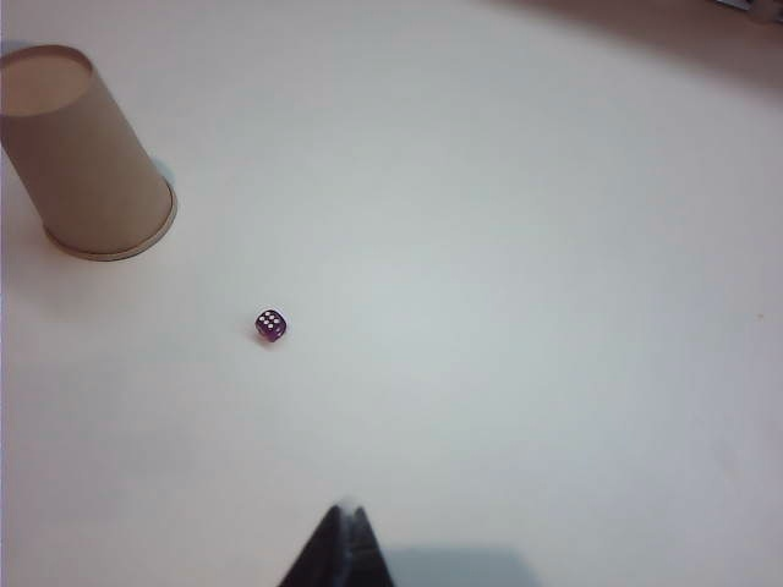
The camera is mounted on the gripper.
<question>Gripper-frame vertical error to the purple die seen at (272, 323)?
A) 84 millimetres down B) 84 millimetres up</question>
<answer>A</answer>
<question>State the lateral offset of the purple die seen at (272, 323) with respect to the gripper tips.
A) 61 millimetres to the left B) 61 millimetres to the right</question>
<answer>A</answer>
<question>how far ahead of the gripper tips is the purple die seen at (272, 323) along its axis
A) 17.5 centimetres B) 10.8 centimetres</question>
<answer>A</answer>
